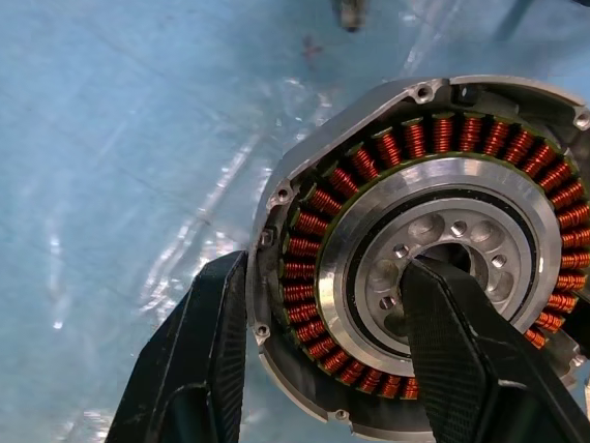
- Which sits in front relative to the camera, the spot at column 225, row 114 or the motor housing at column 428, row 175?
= motor housing at column 428, row 175
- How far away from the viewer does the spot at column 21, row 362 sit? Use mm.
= 137
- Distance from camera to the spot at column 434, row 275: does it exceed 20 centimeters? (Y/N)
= N
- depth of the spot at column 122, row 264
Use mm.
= 138
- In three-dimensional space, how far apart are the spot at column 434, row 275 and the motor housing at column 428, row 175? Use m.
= 0.023
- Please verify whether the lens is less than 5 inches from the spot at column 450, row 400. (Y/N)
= Y
